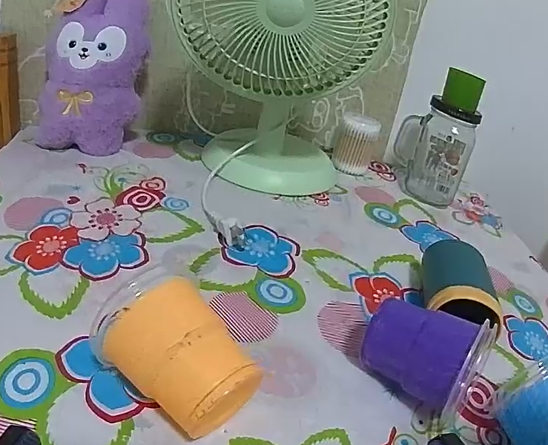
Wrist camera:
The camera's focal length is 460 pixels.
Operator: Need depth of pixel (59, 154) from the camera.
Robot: 529 mm
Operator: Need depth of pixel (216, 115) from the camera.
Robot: 655 mm
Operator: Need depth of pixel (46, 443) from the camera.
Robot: 208 mm
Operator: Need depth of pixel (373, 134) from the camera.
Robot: 614 mm
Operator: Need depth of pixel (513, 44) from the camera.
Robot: 643 mm
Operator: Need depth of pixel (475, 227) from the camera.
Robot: 583 mm
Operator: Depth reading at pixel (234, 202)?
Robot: 494 mm
